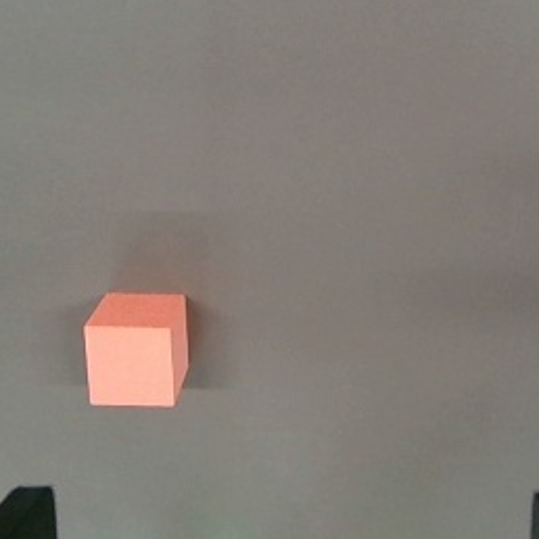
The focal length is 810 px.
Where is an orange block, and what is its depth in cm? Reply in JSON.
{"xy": [138, 349], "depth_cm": 56.6}
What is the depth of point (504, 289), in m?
0.62
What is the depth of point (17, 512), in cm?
13.6
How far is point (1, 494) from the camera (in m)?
0.67
